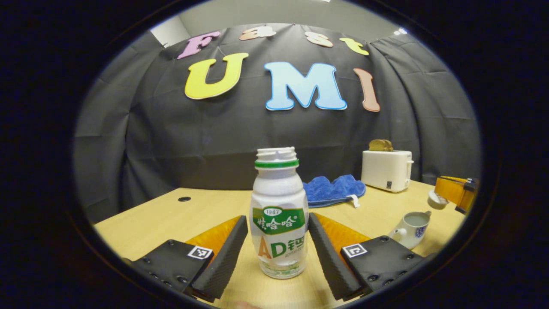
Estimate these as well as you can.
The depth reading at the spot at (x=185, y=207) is 37.9 centimetres.
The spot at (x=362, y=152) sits 58.6 centimetres from the camera.
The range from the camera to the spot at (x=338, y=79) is 56.2 centimetres.
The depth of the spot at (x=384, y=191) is 39.4 centimetres.
